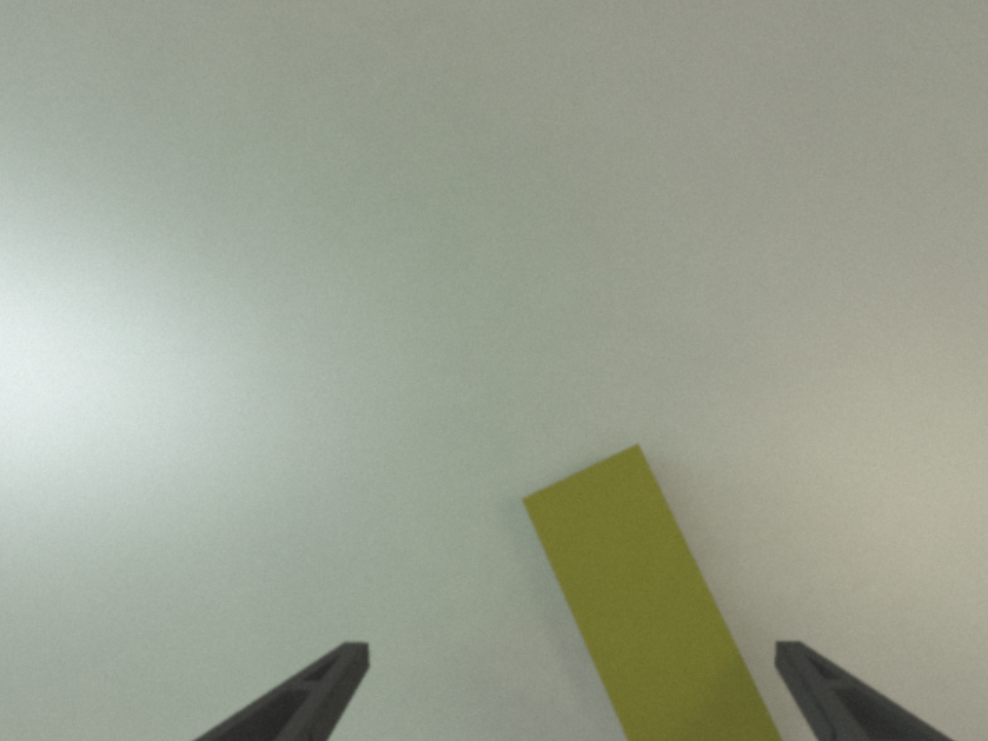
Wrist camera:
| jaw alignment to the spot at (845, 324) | right: 3 inches, up: 3 inches |
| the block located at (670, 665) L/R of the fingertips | right |
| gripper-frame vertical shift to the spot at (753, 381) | up: 2 inches |
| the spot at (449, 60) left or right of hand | left |
